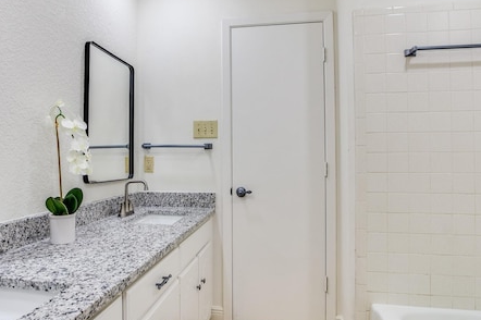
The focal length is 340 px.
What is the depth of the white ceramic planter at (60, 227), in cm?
137.6
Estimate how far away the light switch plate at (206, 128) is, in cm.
236.5
